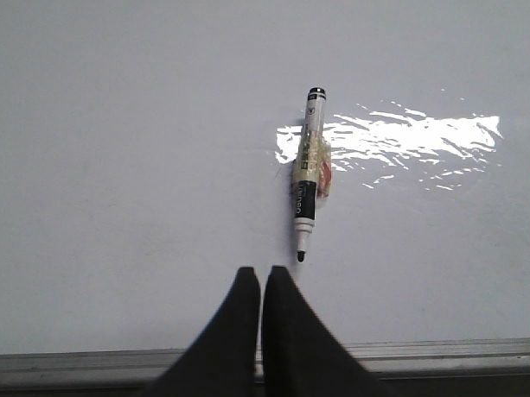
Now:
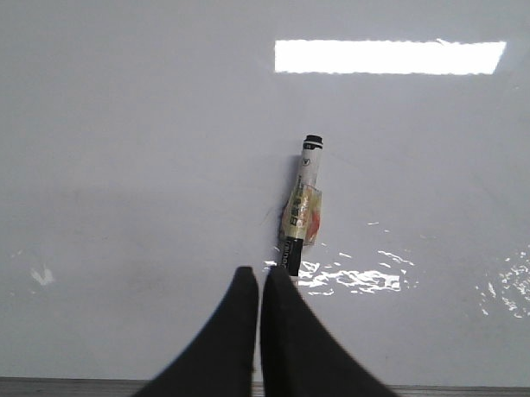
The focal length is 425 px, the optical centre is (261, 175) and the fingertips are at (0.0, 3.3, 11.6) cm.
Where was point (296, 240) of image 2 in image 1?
[309, 183]
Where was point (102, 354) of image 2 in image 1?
[107, 322]
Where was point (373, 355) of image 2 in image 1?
[408, 308]
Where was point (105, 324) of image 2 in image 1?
[112, 289]
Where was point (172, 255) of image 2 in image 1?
[182, 215]
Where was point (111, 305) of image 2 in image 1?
[118, 270]
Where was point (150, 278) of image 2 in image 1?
[159, 239]
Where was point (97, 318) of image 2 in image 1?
[103, 284]
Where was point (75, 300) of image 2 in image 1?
[80, 267]
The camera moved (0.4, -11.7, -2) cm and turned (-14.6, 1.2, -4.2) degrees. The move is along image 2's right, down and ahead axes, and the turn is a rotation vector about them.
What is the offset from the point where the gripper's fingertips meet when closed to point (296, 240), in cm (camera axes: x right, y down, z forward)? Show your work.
Same point in image 1: (309, 183)
Lens distortion: small
With the camera's turn undone = (309, 183) rotated by (14.6, -1.2, 4.2) degrees = (304, 76)
Parallax in y = 76 − 240 = -164 px
Pixels from centre = 76 − 175 = -99 px
Depth = (focal length × move down − pixels from centre × move ahead) / parallax = (425 × (-11.7) − (-99) × (-2)) / (-164) = (-4972.5 − 198) / (-164) = -5170.5 / (-164) = 31.5 cm
Right of the camera = (x − centre x) × depth / focal length = (296 − 261) × 31.5 / 425 = 2.6 cm
Down from the camera = (y − centre y) × depth / focal length = (240 − 175) × 31.5 / 425 = 4.8 cm
Offset = (right, down, depth) − fingertips = (2.6, 4.8, 31.5) − (0.0, 3.3, 11.6) = (2.6, 1.5, 19.9) cm
Would the fingertips close on that exact spot? no
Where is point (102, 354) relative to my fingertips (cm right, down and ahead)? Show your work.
Same point in image 1: (107, 322)
Lens distortion: small
With the camera's turn undone = (107, 322) rotated by (14.6, -1.2, 4.2) degrees = (99, 198)
Parallax in y = 198 − 354 = -156 px
Pixels from centre = 198 − 175 = 23 px
Depth = (focal length × move down − pixels from centre × move ahead) / parallax = (425 × (-11.7) − 23 × (-2)) / (-156) = (-4972.5 − (-46)) / (-156) = -4926.5 / (-156) = 31.6 cm
Right of the camera ≈ -11.7 cm
Down from the camera ≈ 13.1 cm
Offset = (right, down, depth) − fingertips = (-11.7, 13.1, 31.6) − (0.0, 3.3, 11.6) = (-11.7, 9.8, 20.0) cm
Would the fingertips close on that exact spot? no
